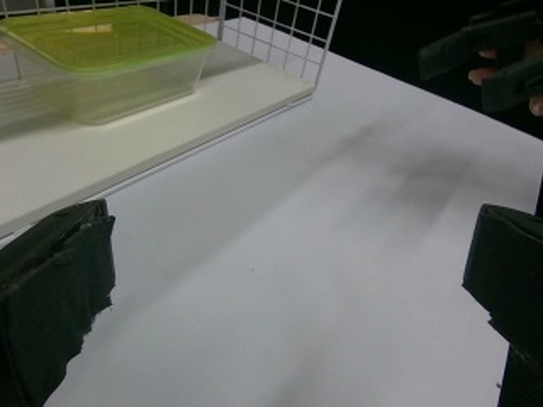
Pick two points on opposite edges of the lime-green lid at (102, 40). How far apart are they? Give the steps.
Physical span ≈ 14.4 cm
Opposite edges: (27, 47), (201, 32)
Span in pixels = √((201 - 27)² + (47 - 32)²) = 175 px
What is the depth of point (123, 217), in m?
0.239
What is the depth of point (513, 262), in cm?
7.7
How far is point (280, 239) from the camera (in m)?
0.250
